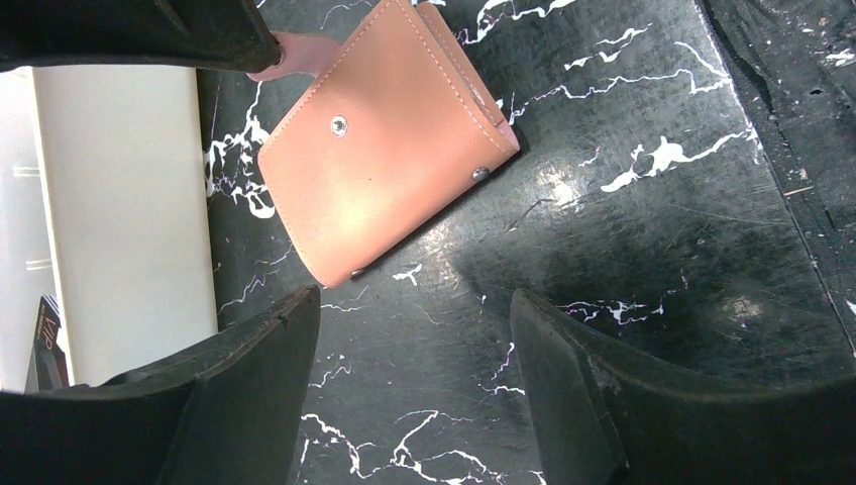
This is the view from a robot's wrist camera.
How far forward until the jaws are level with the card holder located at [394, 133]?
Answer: 5.8cm
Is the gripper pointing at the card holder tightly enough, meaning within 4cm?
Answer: yes
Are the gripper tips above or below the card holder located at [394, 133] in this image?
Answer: below
